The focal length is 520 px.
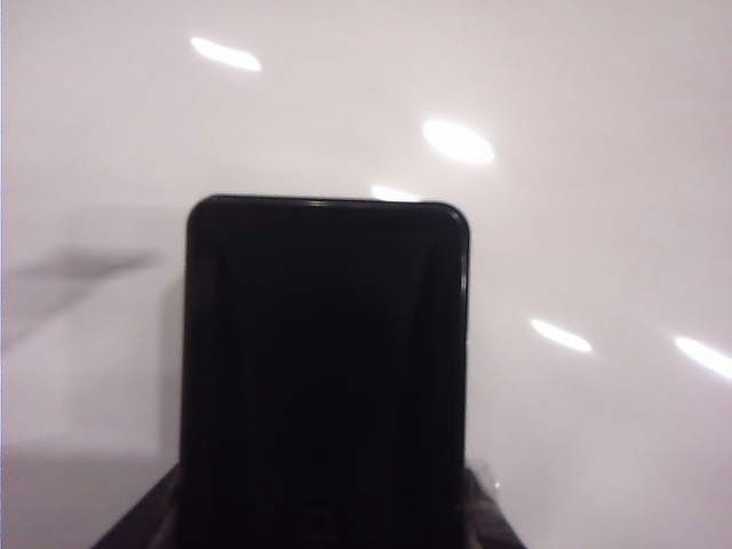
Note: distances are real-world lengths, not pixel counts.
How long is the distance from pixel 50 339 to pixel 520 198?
11.7cm

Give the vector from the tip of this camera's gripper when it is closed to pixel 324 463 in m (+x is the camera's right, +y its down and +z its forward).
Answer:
(0.000, 0.000, 0.004)

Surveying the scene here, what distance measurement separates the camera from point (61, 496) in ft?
0.402

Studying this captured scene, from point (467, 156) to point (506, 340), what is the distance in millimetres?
46

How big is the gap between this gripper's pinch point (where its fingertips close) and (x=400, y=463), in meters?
0.015

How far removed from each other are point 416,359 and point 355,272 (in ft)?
0.069

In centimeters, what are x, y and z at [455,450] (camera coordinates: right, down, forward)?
(1.6, 3.5, 10.2)

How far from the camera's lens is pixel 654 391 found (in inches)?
5.11

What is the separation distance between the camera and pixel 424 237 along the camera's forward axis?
0.336 ft

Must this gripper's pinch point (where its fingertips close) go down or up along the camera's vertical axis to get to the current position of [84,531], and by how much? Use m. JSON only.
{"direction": "down", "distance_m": 0.024}

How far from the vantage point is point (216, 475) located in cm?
9.9

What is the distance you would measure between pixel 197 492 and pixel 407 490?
40 mm

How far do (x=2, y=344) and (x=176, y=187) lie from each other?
55 millimetres

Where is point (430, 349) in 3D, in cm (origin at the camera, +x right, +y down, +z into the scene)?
(1.1, 1.5, 10.2)

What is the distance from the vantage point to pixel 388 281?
0.102m

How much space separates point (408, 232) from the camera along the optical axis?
10.2 cm

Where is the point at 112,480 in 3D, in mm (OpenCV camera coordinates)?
(-61, 49, 123)

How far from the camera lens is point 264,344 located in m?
0.101

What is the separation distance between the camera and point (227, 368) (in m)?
0.100

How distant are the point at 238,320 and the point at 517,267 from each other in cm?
6.8

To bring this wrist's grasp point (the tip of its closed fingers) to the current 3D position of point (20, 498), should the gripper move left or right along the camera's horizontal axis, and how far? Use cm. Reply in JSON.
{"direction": "left", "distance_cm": 7.4}

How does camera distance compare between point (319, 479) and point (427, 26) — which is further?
point (427, 26)

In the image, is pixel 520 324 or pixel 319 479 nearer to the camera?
pixel 319 479

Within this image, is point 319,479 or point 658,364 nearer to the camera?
point 319,479

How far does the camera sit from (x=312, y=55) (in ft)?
0.413
